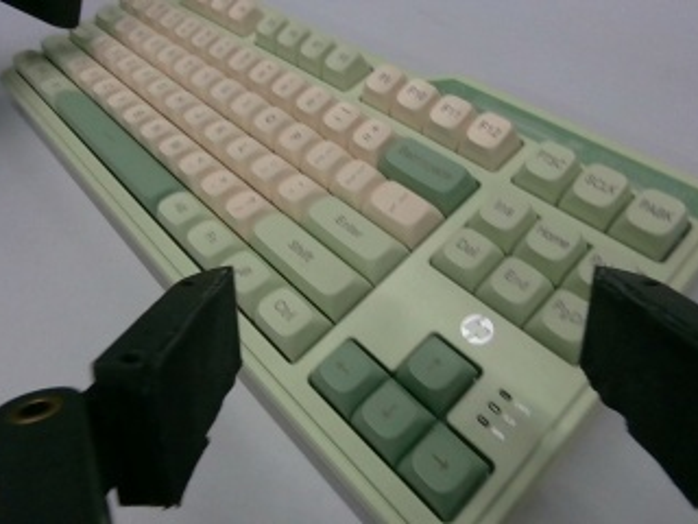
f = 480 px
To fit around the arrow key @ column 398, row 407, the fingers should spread 16 millimeters.
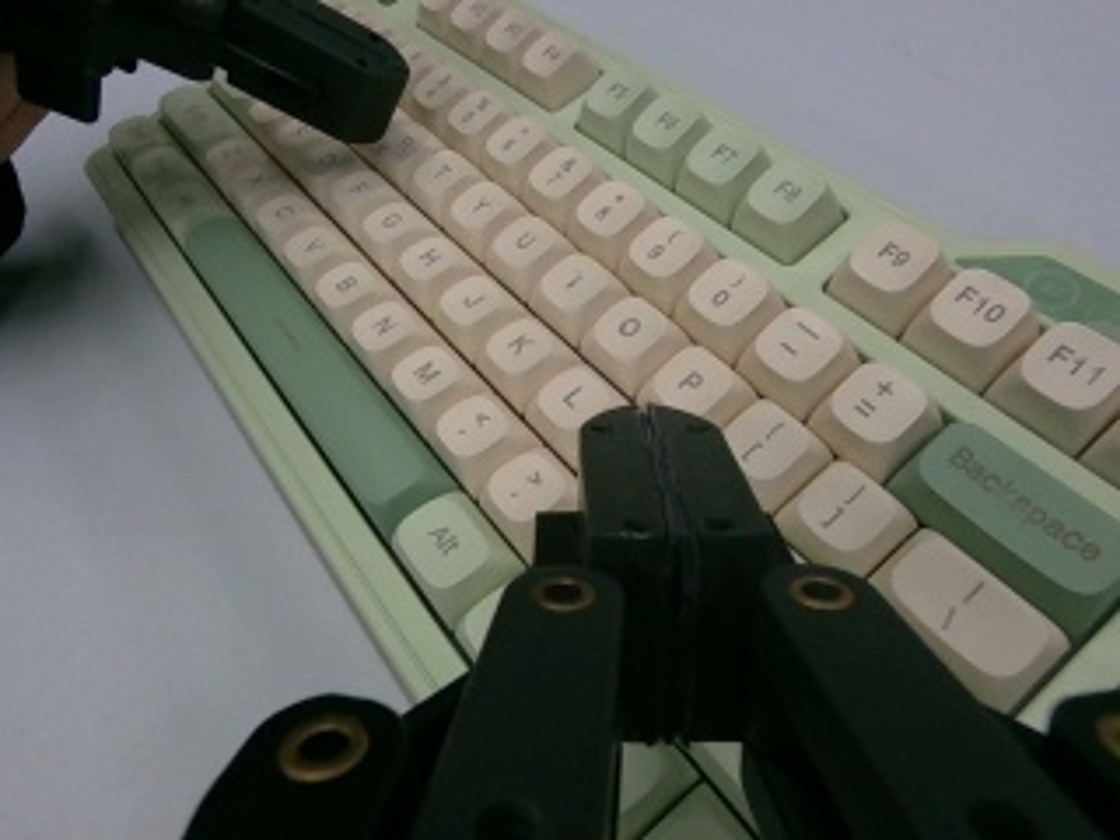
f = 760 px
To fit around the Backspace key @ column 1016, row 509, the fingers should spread 18 millimeters.
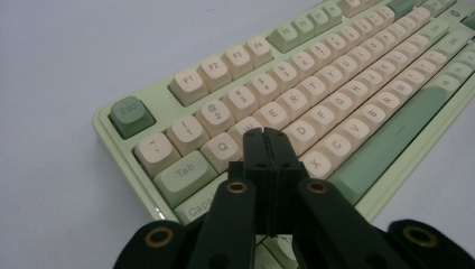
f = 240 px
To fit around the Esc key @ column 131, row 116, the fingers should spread 20 millimeters.
